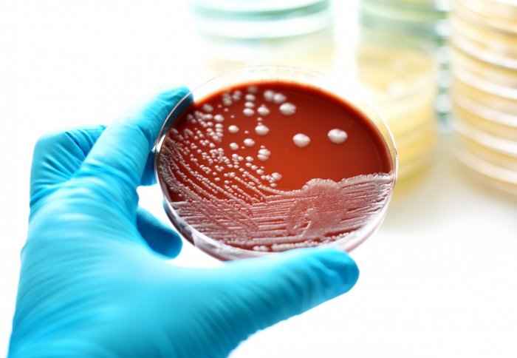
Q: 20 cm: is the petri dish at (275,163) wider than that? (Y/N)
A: N.
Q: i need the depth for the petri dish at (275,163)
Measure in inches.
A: The camera is 13.9 in from the petri dish at (275,163).
